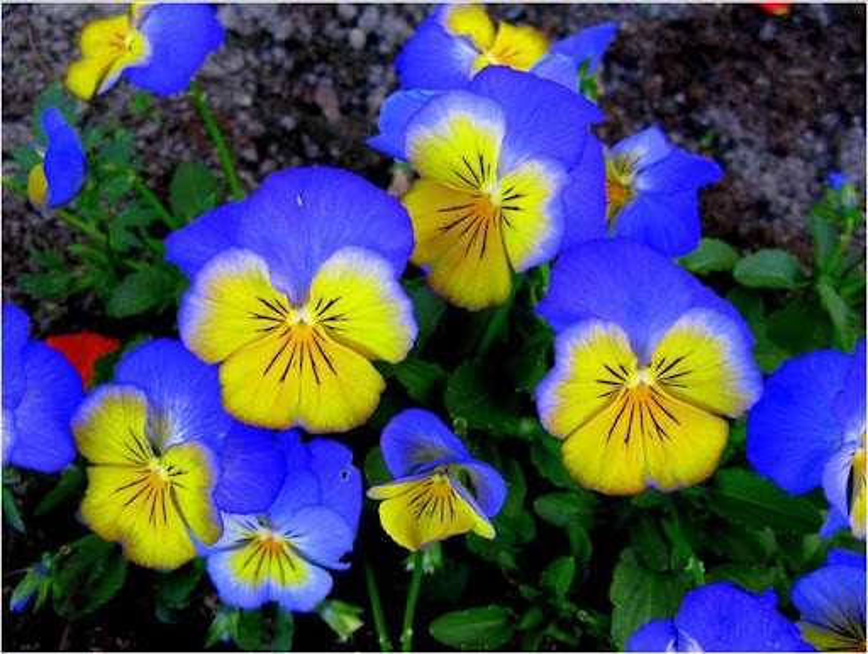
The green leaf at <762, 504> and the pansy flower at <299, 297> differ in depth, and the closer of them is the pansy flower.
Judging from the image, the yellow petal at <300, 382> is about three centimetres long.
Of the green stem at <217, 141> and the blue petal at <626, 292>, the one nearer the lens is the blue petal.
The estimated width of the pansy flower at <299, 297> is five centimetres.
